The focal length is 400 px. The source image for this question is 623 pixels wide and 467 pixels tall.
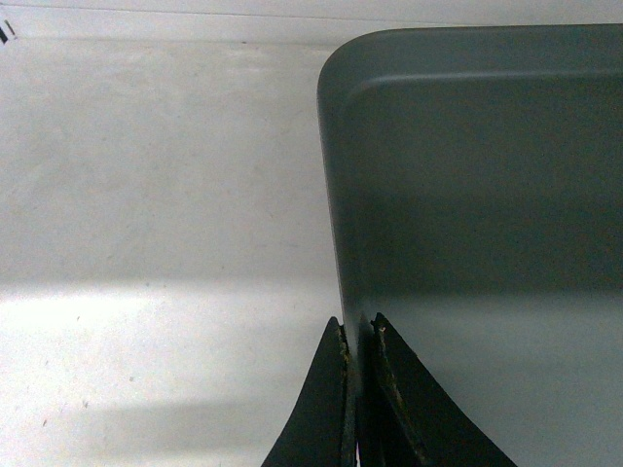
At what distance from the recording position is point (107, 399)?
0.539ft

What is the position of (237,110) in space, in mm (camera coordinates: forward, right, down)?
(272, -55, -90)

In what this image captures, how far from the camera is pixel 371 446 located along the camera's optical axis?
76 millimetres

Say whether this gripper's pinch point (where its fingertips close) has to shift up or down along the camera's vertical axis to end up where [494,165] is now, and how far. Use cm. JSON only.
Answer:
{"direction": "up", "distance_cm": 4.9}

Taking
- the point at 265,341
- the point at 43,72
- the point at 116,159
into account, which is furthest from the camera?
the point at 43,72

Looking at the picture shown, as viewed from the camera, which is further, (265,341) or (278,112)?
(278,112)

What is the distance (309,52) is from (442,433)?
1.023 ft

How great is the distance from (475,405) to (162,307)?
147 millimetres

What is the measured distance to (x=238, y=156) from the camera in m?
0.247

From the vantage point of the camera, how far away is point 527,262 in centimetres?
11.5

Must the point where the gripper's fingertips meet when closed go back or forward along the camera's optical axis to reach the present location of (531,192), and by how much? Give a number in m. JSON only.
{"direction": "forward", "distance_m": 0.030}

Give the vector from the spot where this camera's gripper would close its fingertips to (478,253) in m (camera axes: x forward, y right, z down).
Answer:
(0.017, 0.040, -0.019)

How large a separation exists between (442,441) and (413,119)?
0.117 m

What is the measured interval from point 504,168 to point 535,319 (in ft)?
0.182

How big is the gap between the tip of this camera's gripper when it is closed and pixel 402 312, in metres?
0.017

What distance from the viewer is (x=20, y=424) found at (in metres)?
0.161

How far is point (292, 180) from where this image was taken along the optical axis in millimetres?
237

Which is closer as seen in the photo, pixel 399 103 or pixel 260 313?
pixel 399 103

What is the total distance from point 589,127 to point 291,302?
0.145 m

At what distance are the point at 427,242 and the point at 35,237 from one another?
0.206 m

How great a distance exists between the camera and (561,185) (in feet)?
0.432

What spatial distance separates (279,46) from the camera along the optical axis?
316 millimetres

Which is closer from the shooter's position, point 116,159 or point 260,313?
point 260,313

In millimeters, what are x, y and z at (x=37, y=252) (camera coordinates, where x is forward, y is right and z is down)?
(205, -146, 7)

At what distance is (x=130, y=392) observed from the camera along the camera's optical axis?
6.55 inches

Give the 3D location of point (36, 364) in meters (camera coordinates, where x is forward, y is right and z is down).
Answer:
(0.173, -0.124, 0.055)

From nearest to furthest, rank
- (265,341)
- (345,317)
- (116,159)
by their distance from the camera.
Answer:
(345,317) → (265,341) → (116,159)
